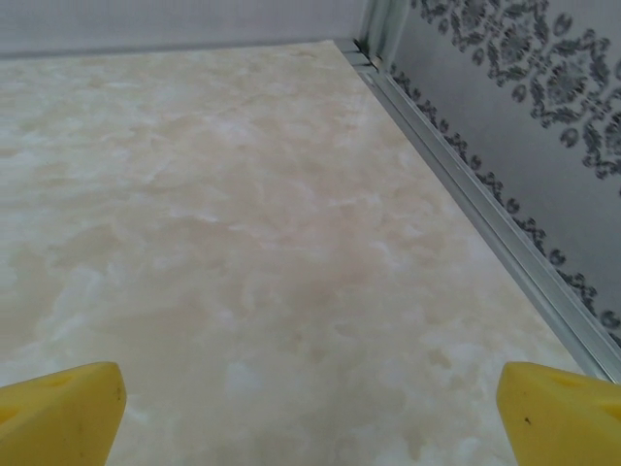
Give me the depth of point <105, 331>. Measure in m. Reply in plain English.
It's 0.195m away.

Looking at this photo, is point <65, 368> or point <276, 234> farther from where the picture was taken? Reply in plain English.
point <276, 234>

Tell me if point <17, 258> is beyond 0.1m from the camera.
Yes

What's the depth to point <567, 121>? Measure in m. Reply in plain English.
Depth: 0.276m.

